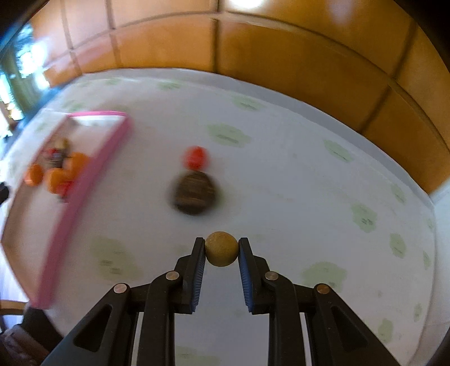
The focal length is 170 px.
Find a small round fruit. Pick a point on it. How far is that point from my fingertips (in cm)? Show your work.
Where the fingertips would meet: pixel (223, 244), depth: about 12.9 cm
Small round fruit: pixel (221, 248), depth: about 10.7 cm
Ahead = object depth - fingertip depth = 10.7 - 12.9 = -2.2 cm
Right of the fingertips: about -0.1 cm
Down from the fingertips: about -0.3 cm
Straight-line distance = sqrt(ahead^2 + right^2 + down^2) = sqrt((-2.2)^2 + (-0.1)^2 + (-0.3)^2) = 2.2 cm
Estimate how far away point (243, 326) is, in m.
0.127
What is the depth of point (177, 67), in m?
0.352
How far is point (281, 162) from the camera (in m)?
0.213
